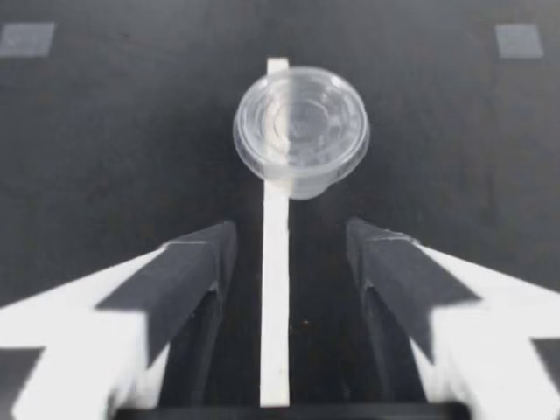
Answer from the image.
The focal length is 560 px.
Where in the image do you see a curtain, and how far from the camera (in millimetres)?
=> No curtain in view, so I can't say.
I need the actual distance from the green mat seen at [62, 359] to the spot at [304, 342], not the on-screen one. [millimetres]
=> I can't spot any green mat.
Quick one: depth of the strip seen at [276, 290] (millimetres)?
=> about 191 mm
